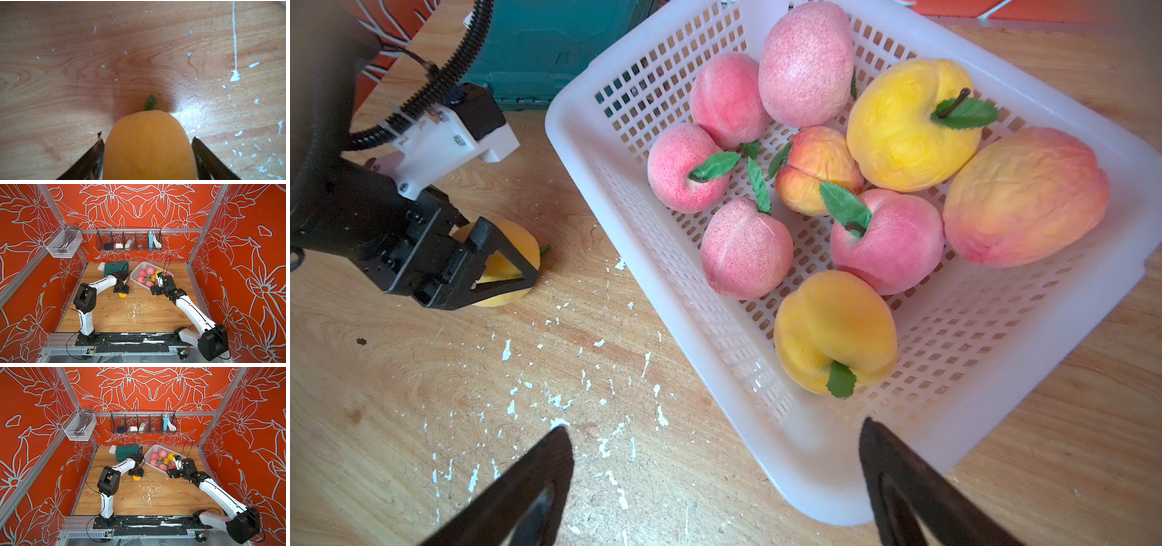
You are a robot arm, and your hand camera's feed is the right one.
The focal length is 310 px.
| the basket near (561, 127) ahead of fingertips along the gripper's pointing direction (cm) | 21 |
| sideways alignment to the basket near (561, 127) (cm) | left 13 |
